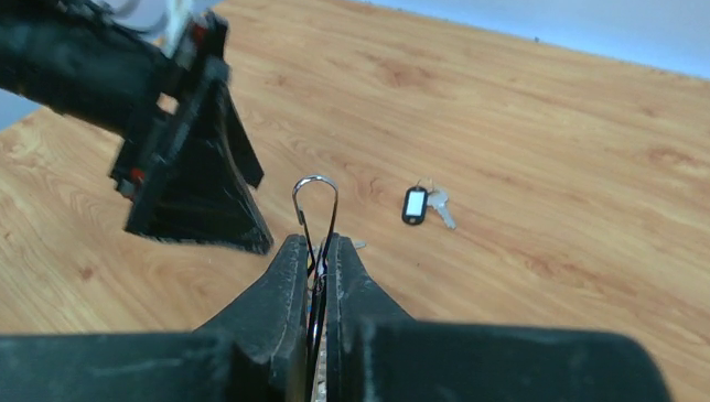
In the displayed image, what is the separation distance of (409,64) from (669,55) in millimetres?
308

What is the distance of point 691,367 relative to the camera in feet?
1.147

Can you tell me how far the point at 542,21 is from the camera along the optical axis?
656 millimetres

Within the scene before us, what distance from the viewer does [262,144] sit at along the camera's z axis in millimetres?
554

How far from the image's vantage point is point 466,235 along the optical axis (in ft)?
1.450

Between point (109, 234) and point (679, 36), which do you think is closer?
point (109, 234)

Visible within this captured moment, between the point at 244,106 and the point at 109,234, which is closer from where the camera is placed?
the point at 109,234

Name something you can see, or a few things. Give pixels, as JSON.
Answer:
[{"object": "keyring", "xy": [314, 178]}]

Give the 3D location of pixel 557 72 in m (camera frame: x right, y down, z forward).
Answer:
(0.249, -0.160, 0.601)

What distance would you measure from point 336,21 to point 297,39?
0.076 metres

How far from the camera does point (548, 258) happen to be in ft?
1.373

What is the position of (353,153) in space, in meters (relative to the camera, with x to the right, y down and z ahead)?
(-0.003, -0.053, 0.531)

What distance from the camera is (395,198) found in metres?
0.479

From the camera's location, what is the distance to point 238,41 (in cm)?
73.5

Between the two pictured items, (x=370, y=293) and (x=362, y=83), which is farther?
(x=362, y=83)

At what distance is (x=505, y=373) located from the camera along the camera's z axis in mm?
34

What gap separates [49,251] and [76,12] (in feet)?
1.108

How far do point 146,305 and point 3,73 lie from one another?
0.255 m
